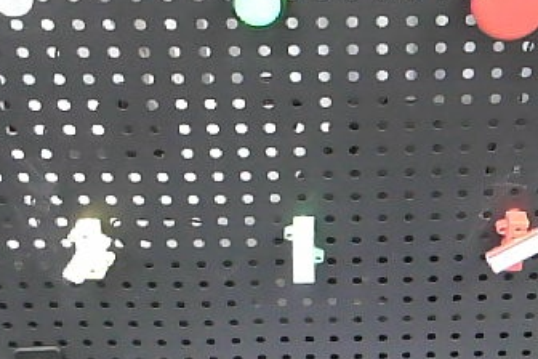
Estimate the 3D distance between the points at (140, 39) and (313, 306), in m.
0.202
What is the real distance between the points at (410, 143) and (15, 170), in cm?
22.9
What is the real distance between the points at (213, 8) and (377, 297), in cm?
21.2
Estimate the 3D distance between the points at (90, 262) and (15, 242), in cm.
5.4
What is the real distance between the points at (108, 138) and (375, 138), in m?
0.150
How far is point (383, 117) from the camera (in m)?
0.442
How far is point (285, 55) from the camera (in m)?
0.423
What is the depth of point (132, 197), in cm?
46.2
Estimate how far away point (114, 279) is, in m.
0.491
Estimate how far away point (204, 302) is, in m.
0.498
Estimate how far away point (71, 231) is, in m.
0.473
